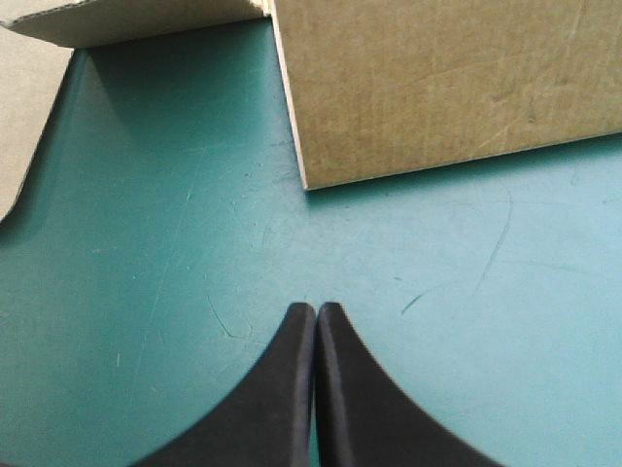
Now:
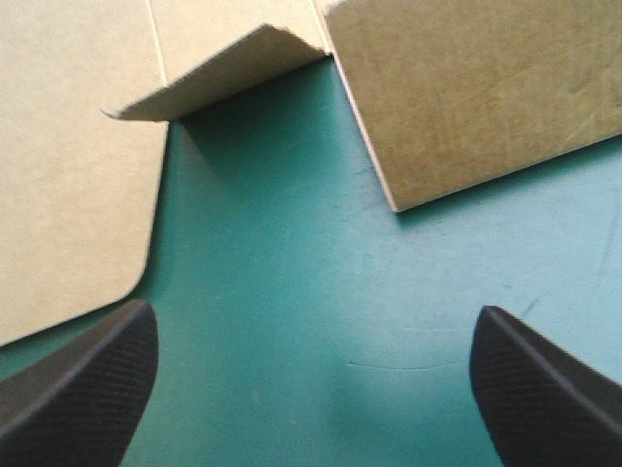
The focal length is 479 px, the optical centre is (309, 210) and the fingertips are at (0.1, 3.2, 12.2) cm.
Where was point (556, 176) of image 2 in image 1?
[462, 180]
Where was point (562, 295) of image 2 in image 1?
[444, 293]
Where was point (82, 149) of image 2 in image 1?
out of view
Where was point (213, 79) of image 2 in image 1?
[134, 10]
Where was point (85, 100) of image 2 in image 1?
out of view
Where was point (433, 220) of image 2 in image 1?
[341, 204]
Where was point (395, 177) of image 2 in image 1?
[312, 153]
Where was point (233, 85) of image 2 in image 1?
[157, 23]
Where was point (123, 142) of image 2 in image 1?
[16, 62]
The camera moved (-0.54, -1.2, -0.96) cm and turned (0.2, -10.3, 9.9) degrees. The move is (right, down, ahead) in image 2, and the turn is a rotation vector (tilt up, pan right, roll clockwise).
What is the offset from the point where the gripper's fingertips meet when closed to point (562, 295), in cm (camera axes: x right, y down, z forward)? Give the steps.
Match in image 1: (444, 293)
Lens distortion: small
Corrected for the turn = (444, 293) rotated by (-0.2, 10.3, -9.9) degrees = (557, 267)
Disparity in y = 267 - 295 = -28 px
Pixels from centre = 267 - 210 = 57 px
Depth = (focal length * move down - pixels from centre * move ahead) / disparity = (479 * (-1.2) - 57 * (-0.96)) / (-28) = (-574.8 - (-54.72)) / (-28) = -520.08 / (-28) = 18.6 cm
Right of the camera: about 9.7 cm
Down from the camera: about 3.2 cm
From the fingertips = (right, down, depth) - fingertips = (9.7, 3.2, 18.6) - (0.1, 3.2, 12.2) = (9.6, 0.0, 6.4) cm
Would the fingertips close on that exact spot? no
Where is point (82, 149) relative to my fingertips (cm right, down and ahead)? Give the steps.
Match in image 1: out of view, so can't triangulate
Depth: about 29.2 cm
Right of the camera = (x - centre x) * depth / focal length = (82 - 309) * 29.2 / 479 = -13.8 cm
Down from the camera = (y - centre y) * depth / focal length = (149 - 210) * 29.2 / 479 = -3.7 cm
From the fingertips = (right, down, depth) - fingertips = (-13.8, -3.7, 29.2) - (0.1, 3.2, 12.2) = (-13.9, -6.9, 17.0) cm
Would the fingertips close on that exact spot? no
